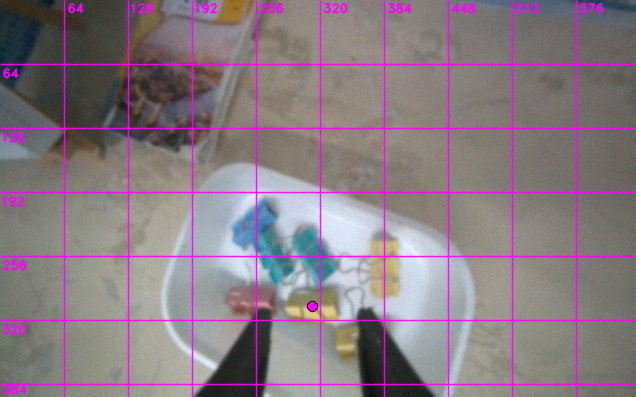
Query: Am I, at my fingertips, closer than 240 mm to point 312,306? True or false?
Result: true
